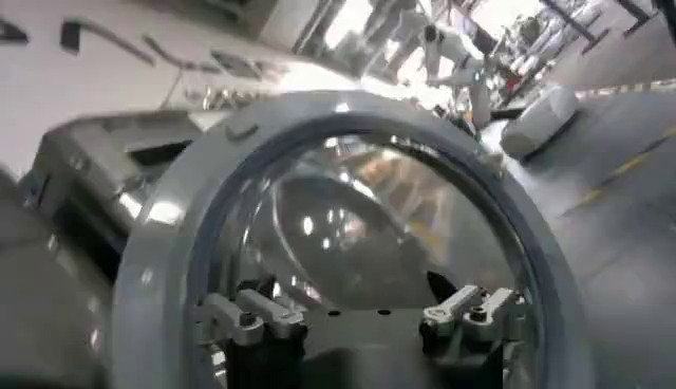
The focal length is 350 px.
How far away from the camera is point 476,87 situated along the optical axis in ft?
8.55

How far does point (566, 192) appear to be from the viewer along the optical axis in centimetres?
167.8

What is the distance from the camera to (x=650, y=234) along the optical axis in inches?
38.82

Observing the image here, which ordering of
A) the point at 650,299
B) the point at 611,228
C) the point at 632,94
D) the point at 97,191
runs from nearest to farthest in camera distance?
the point at 97,191, the point at 650,299, the point at 611,228, the point at 632,94

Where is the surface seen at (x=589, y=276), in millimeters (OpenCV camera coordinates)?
(766, 236, 1056)

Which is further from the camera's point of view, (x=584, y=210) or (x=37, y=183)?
(x=584, y=210)

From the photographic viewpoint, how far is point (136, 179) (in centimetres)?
45.6

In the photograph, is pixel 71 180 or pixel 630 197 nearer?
pixel 71 180

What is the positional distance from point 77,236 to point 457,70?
2.72 m

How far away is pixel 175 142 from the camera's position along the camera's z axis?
0.55 meters

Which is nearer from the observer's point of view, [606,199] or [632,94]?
[606,199]

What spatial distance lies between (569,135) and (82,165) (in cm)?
270.9

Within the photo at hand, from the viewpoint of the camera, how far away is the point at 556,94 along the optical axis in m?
2.47

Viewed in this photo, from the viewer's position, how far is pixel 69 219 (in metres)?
0.48

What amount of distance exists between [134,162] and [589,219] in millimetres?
1491

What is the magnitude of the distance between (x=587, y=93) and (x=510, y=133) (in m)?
0.81

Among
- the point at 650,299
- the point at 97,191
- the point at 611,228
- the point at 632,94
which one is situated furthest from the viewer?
the point at 632,94

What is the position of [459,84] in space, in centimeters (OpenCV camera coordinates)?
(90.3, -85.7, 259.4)

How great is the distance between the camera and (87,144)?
0.46 m

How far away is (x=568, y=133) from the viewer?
2.41 m

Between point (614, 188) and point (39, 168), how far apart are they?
1706 mm

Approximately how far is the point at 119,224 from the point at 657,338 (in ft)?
3.35

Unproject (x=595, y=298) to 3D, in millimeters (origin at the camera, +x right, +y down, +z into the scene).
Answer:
(717, 279, 968)
